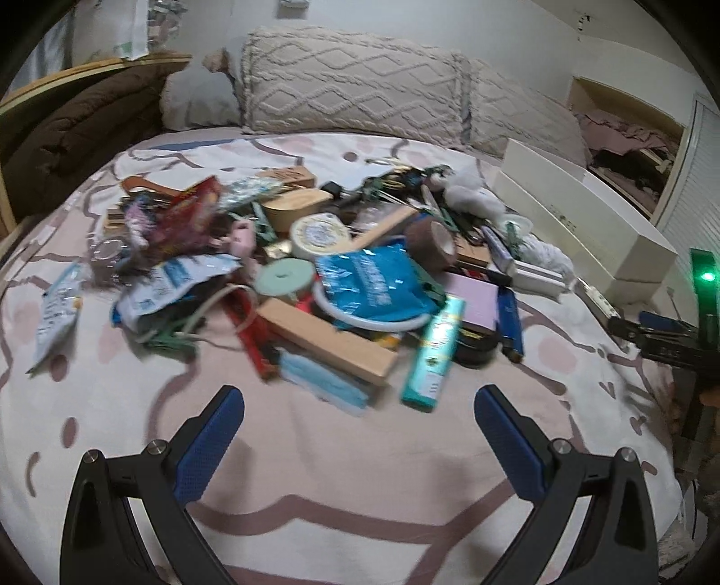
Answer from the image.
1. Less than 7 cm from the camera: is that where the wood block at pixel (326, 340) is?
No
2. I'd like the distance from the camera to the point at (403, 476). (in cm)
11.8
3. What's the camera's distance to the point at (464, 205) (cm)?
28.0
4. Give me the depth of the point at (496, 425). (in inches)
3.3
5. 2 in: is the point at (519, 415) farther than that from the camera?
Yes
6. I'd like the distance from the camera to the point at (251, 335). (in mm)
165
